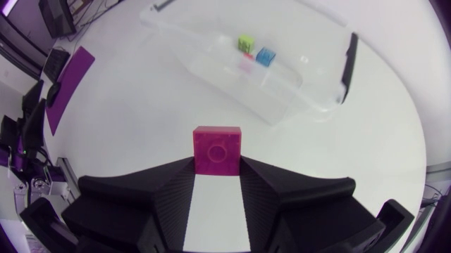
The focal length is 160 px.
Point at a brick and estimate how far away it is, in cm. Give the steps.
Position in the image: (216, 149)
Endpoints: (194, 150), (240, 151)
Apparent size = √((240 − 194)² + (151 − 150)²) = 46 px
Real size ≈ 2.9 cm
Distance = focal length × real size / apparent size = 160 × 2.9 / 46 = 10.1 cm
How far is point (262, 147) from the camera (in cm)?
28.1
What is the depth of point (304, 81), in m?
0.310
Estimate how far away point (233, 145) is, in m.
0.097
